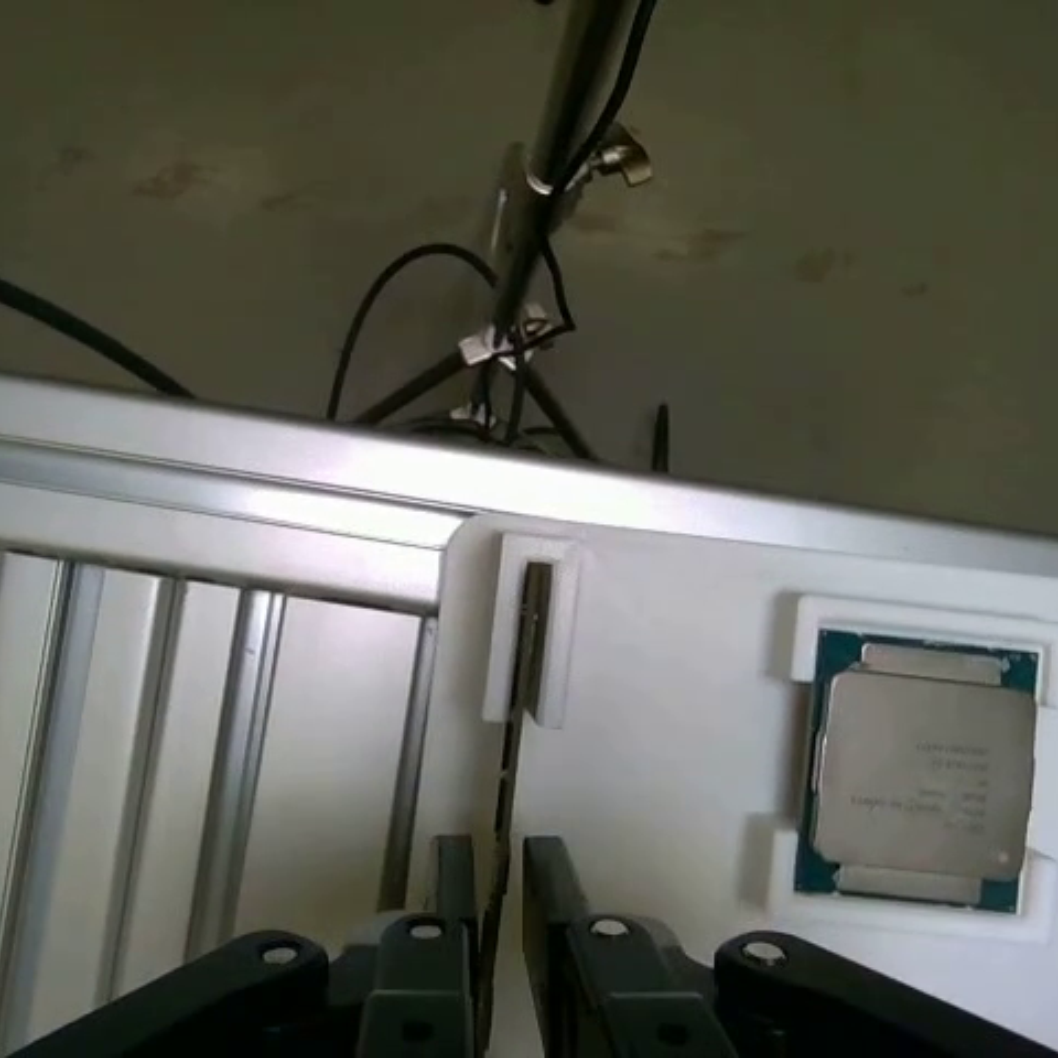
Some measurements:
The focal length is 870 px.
Q: how wide the silver CPU chip is? Roughly is fine.
A: 4 centimetres
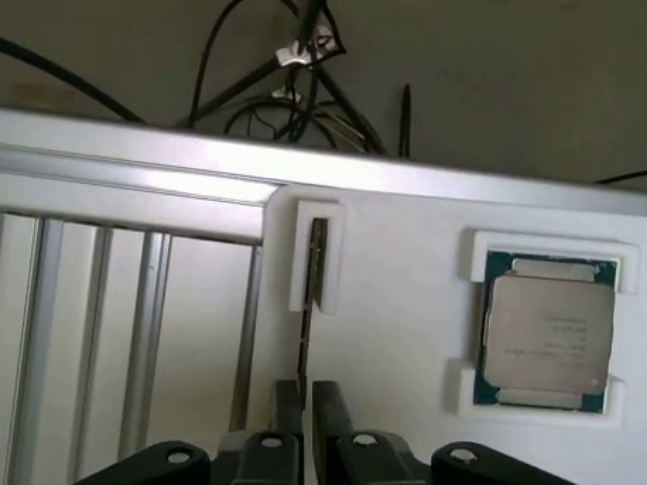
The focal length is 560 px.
Q: how wide the silver processor chip is? Roughly is fine.
A: 4 centimetres
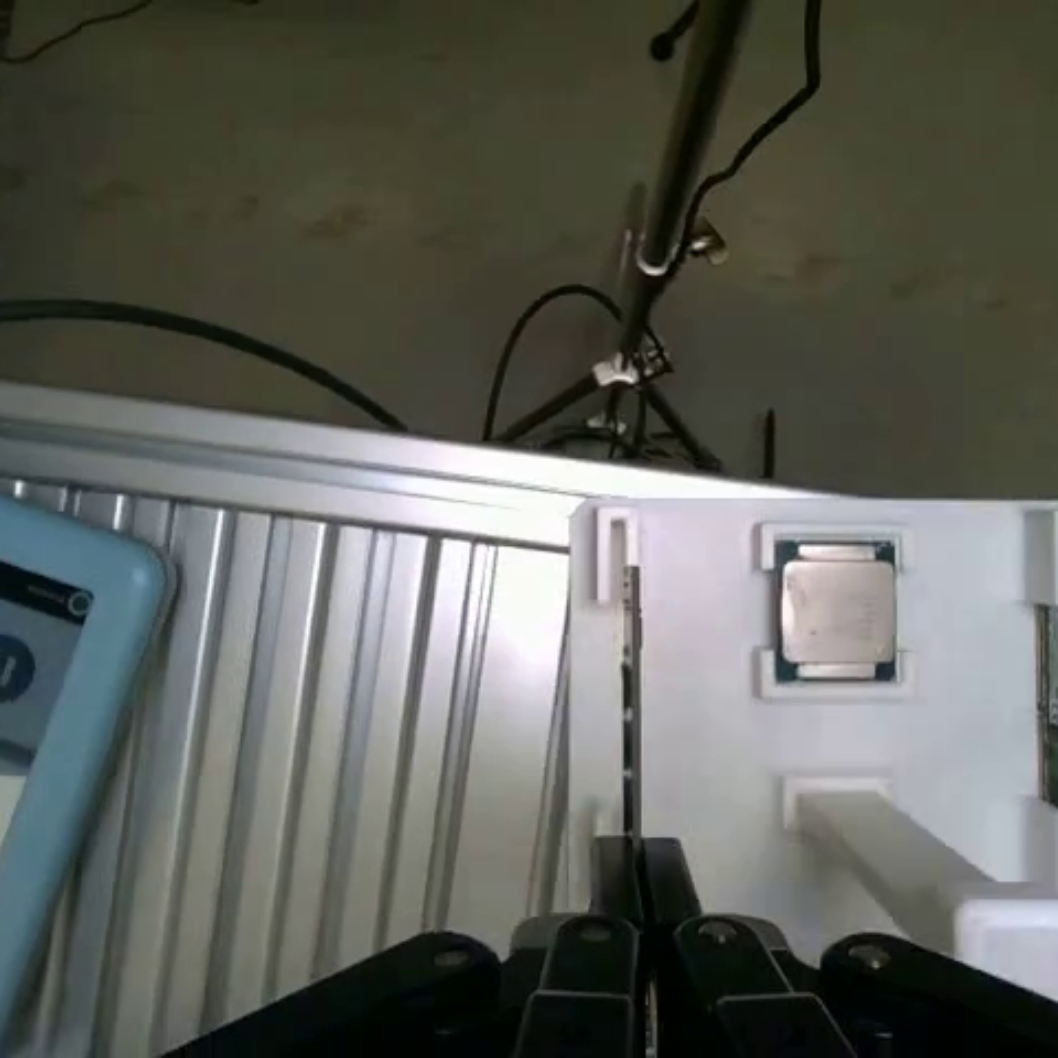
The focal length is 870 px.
Q: how wide the processor chip is? Roughly is fine.
A: 4 centimetres
